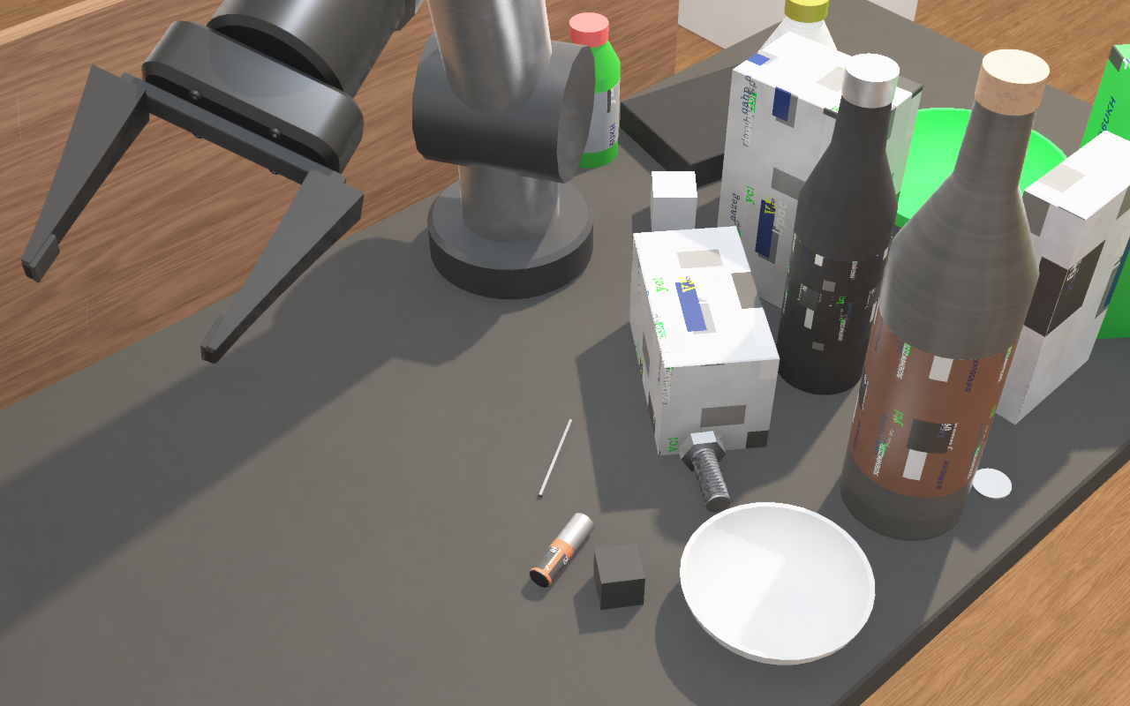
Between the point at x=636, y=84 and the coin seen at x=991, y=484, what's closest to the camera? -> the coin seen at x=991, y=484
Find the distance between the battery seen at x=561, y=550 and the camera. Give it in cm. -> about 76.0 cm
Estimate, in the real 3D scene, the distance from the point at x=885, y=192 to the bottle seen at x=948, y=320. Give it in cm. -> about 13.5 cm
Which one is deeper in the image, the bottle seen at x=948, y=320 or the point at x=747, y=193? -> the point at x=747, y=193
need distance the point at x=936, y=123 to the coin seen at x=991, y=484
Give it in cm. -> about 35.8 cm
